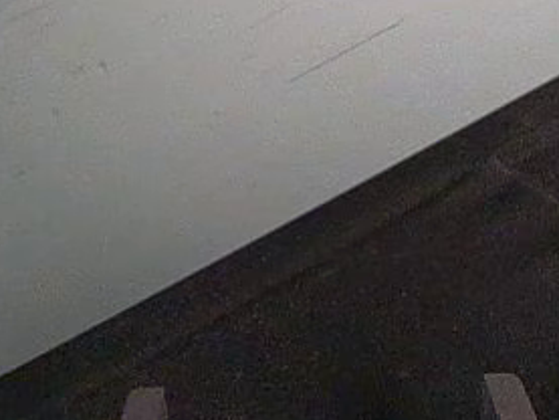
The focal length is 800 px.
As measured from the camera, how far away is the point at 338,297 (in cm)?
38.9

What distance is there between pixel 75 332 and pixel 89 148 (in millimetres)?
189

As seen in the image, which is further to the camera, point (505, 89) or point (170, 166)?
point (505, 89)

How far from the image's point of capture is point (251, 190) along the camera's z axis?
0.79m

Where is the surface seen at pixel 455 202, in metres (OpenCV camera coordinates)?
(0.090, -0.004, 0.409)

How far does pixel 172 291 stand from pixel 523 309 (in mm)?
186

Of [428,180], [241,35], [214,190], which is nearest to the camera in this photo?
[428,180]

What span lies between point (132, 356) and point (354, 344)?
0.385ft

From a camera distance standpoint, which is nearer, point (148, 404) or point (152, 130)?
point (148, 404)

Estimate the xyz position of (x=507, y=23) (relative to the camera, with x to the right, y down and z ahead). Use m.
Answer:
(0.236, -0.192, 0.798)

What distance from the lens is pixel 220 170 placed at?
76.7 cm

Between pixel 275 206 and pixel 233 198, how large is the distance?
0.153ft

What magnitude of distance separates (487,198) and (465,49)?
430mm

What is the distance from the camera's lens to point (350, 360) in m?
0.36

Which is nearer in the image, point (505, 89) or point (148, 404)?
point (148, 404)

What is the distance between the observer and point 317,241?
0.42m

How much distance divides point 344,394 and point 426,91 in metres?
0.51

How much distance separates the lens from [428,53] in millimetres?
784

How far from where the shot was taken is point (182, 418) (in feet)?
1.20

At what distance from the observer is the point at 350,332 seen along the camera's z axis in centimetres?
36.9

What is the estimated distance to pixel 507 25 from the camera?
31.47 inches

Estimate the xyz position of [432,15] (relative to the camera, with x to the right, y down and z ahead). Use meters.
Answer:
(0.152, -0.192, 0.766)

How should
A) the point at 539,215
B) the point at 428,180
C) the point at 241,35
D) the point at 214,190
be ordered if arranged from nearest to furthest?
the point at 539,215 < the point at 428,180 < the point at 241,35 < the point at 214,190
